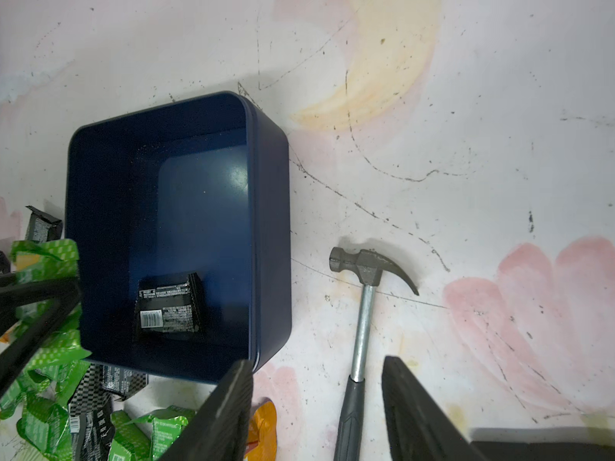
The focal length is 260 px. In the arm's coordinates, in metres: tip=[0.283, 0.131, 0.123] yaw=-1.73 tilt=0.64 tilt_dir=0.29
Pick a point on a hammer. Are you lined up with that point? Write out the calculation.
Hammer: pixel (365, 319)
Spot straight below the gripper: (358, 315)
Gap right in the picture: about 0.005 m
Gap up in the picture: about -0.002 m
Picture right, in the arm's axes = (cos(yaw), sin(yaw)) = (cos(-1.73), sin(-1.73)) = (-0.159, -0.987)
Picture up, in the arm's axes = (-sin(yaw), cos(yaw)) = (0.987, -0.159)
Move = gap right * picture right + gap up * picture up = 0.005 * (-0.159, -0.987) + (-0.002) * (0.987, -0.159) = (-0.003, -0.005) m
Goal = tip + move = (0.283, 0.131) + (-0.003, -0.005) = (0.280, 0.126) m
Length of the move = sqrt((-0.003)^2 + (-0.005)^2) = 0.006 m
Lined up (within 0.02 m)? 0.006 < 0.02, so yes
